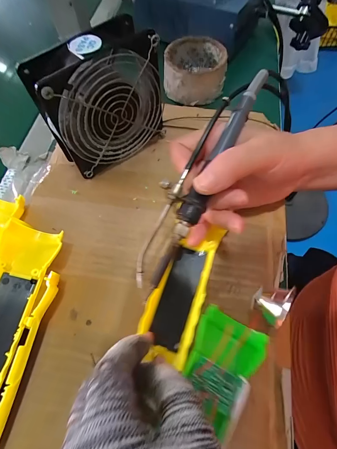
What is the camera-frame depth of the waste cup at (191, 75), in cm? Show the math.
Opposite edges: (194, 36), (194, 106)
Real span across the view ~ 9.9 cm
Span in the image = 106 - 36 = 70 px
Focal length ~ 260 px
Depth = focal length * real span / span in the image = 260 * 9.9 / 70 = 36.8 cm
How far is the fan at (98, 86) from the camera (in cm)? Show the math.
Opposite edges: (32, 101), (157, 35)
Real span across the view ~ 15.0 cm
Span in the image = sqrt((157 - 32)**2 + (101 - 35)**2) = 141 px
Depth = focal length * real span / span in the image = 260 * 15.0 / 141 = 27.7 cm
